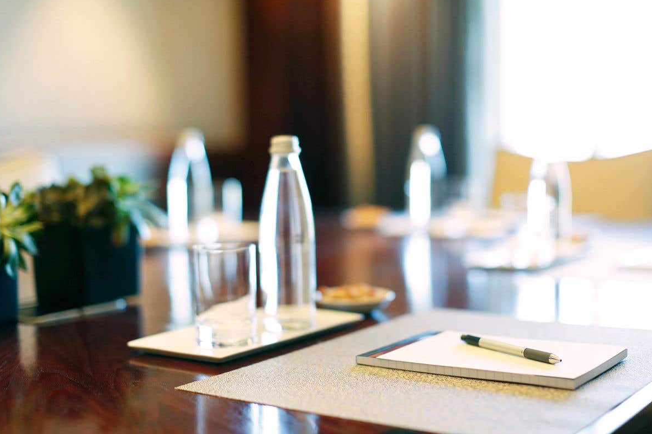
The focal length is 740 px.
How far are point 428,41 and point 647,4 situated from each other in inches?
46.4

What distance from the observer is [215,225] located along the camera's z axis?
2068 millimetres

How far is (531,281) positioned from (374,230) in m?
0.92

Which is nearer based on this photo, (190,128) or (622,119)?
(622,119)

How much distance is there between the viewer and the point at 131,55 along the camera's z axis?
4.40 meters

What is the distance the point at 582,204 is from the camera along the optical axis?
109 inches

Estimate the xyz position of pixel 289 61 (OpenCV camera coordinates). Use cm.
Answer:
(-24, -104, 494)

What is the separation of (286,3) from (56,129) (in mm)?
1775

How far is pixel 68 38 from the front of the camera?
4010 mm

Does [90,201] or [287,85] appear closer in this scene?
[90,201]

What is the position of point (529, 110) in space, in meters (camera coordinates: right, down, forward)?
(1.15, -0.61, 4.20)

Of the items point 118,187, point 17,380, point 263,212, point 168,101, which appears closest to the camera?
point 17,380

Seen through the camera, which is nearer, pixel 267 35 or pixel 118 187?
pixel 118 187

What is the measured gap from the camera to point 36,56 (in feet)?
12.6

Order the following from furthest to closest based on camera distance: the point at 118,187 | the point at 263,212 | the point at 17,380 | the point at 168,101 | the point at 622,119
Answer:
the point at 168,101
the point at 622,119
the point at 118,187
the point at 263,212
the point at 17,380

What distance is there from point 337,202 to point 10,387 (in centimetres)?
418

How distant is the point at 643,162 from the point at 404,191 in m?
1.98

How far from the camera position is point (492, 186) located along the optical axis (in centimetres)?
303

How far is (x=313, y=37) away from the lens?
15.9 feet

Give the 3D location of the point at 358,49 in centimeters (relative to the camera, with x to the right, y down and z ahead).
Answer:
(20, -105, 462)

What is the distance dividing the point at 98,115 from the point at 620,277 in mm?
3469

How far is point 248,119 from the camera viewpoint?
5.14m

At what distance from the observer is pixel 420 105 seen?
436 centimetres
